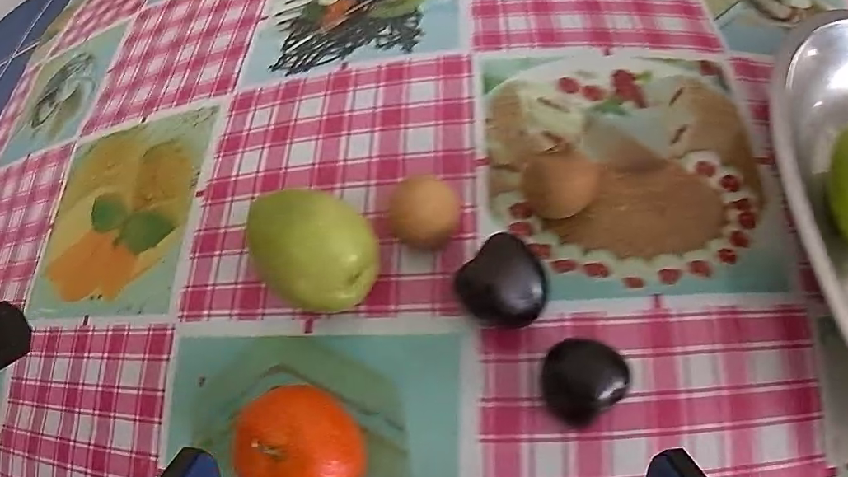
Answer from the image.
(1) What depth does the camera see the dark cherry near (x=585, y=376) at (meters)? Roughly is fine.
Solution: 0.14 meters
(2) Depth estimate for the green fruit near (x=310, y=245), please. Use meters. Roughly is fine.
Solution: 0.15 meters
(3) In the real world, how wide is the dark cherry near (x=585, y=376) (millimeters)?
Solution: 25 millimeters
